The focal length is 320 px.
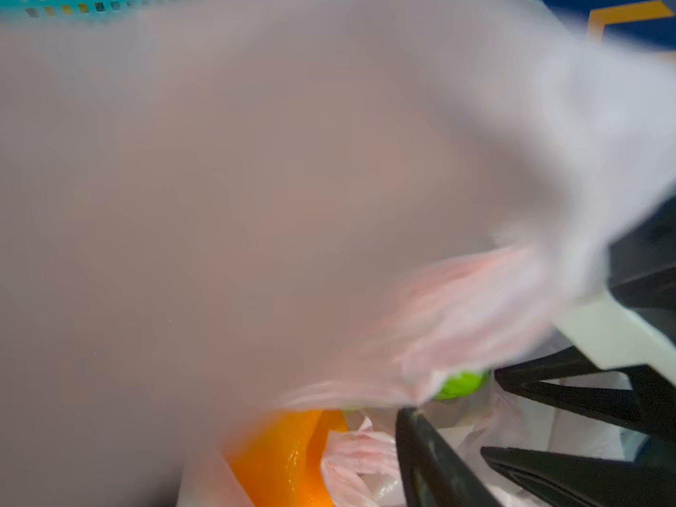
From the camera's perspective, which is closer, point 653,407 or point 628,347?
point 628,347

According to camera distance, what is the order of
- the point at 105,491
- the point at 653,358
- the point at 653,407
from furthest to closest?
the point at 653,407 → the point at 105,491 → the point at 653,358

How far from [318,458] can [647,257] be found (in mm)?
143

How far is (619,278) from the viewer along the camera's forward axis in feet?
0.335

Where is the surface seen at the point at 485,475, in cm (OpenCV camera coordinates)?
(8.0, 11.5, 19.6)

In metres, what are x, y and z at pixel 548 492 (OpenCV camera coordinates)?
(0.092, 0.100, 0.163)

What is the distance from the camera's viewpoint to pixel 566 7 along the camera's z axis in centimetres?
53.0

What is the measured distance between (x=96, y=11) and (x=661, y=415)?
393mm

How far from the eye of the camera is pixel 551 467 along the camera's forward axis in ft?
0.515

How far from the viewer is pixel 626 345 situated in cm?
10.7

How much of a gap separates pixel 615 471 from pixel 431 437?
10.5 centimetres

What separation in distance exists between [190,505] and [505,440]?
0.575ft

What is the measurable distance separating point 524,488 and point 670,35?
58.1 cm

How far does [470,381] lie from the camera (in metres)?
0.200

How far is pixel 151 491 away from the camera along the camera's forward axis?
0.063 metres

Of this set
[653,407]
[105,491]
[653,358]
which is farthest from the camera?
[653,407]

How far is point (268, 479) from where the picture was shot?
0.150 m

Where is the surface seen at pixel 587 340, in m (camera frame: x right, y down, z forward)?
(0.076, 0.025, 0.113)

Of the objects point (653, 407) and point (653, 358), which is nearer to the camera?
point (653, 358)

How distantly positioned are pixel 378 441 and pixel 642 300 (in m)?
0.118

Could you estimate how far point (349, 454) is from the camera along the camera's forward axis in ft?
0.533

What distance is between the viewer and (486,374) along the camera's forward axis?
212mm
